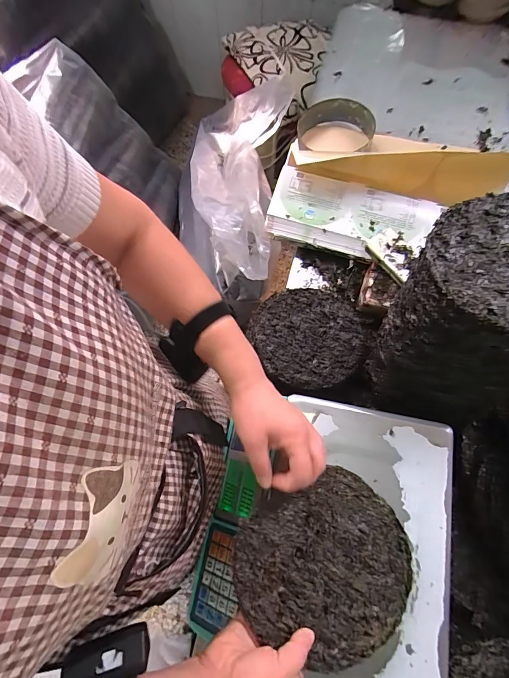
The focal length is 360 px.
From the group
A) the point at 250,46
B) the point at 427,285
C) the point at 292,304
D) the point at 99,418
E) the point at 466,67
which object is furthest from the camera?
the point at 250,46

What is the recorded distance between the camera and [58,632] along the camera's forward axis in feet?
0.634

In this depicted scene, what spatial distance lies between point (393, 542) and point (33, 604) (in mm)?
395

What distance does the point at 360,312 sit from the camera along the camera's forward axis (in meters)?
0.741

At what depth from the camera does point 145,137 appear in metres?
1.298

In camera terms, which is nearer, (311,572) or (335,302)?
(311,572)

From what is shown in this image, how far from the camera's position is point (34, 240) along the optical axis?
19.1 cm

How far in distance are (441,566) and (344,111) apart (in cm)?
92.2

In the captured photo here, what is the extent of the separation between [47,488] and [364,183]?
0.852m

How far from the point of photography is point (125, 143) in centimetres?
125.2

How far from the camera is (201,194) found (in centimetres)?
91.7

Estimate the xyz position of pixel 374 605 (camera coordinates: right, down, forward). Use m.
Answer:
(0.134, 0.298, 0.403)

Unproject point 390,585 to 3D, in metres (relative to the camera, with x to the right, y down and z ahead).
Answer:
(0.156, 0.282, 0.413)

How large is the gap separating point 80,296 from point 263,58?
120.7cm

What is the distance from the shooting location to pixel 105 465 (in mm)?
200

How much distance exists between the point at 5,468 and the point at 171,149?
1.770 metres

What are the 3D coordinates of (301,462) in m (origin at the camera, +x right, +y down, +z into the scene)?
(0.051, 0.134, 0.391)

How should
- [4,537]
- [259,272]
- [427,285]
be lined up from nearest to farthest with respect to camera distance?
[4,537], [427,285], [259,272]

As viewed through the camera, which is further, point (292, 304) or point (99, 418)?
point (292, 304)

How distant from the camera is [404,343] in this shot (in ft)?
1.657

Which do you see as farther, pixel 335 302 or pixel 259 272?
pixel 259 272

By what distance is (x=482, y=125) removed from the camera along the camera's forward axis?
2.900 feet

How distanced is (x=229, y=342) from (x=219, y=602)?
0.351m
